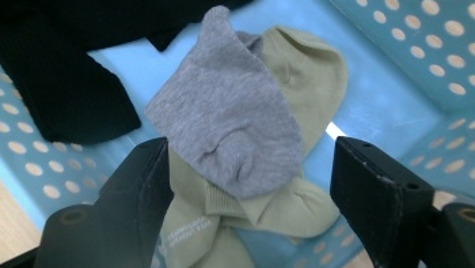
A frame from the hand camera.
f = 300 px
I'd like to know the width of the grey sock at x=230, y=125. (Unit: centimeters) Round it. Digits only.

7

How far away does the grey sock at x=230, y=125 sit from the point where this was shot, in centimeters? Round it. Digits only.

18

